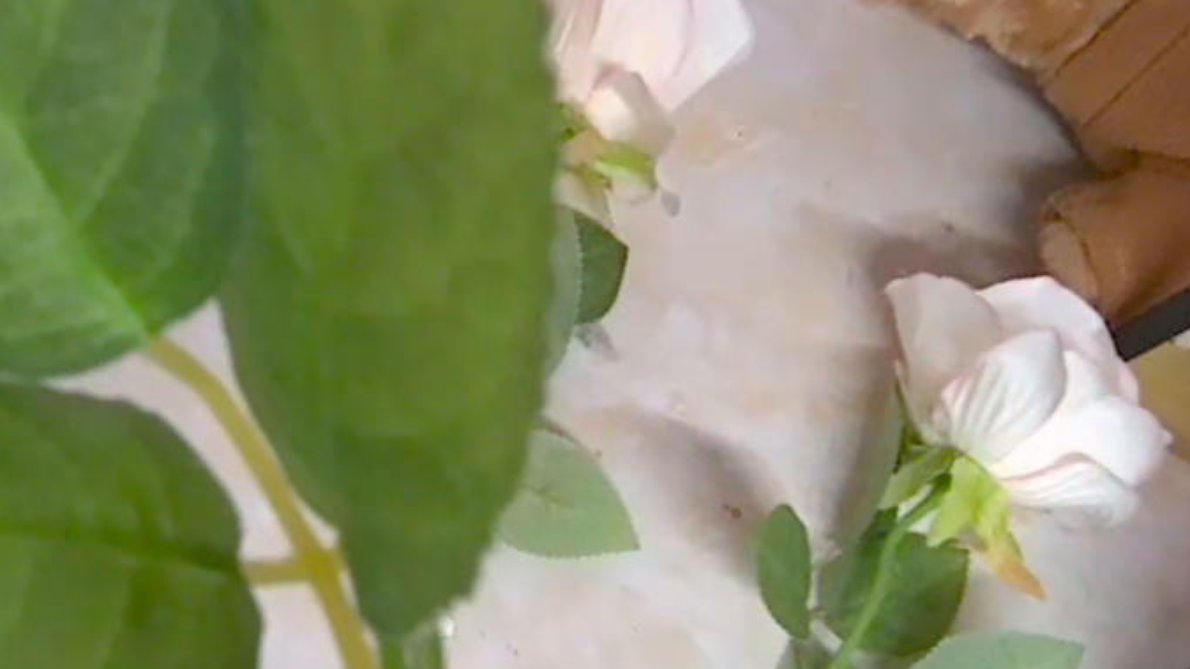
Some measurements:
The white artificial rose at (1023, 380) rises seven centimetres from the table.
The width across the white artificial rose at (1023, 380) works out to six centimetres.
